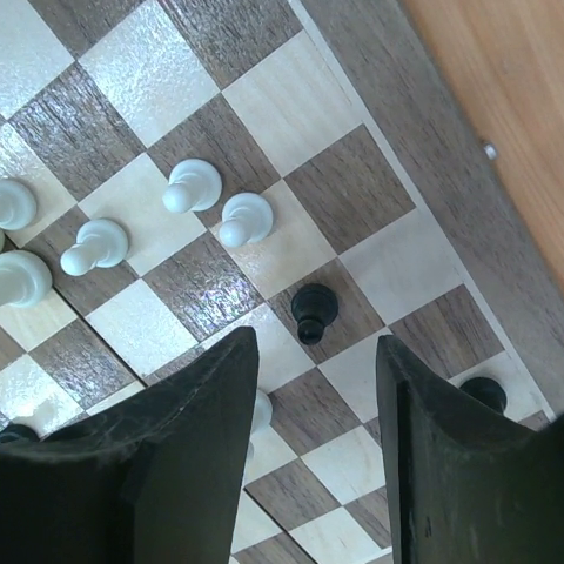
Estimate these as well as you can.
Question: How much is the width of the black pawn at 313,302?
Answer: 0.6in

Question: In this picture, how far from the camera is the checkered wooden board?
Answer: 5.8in

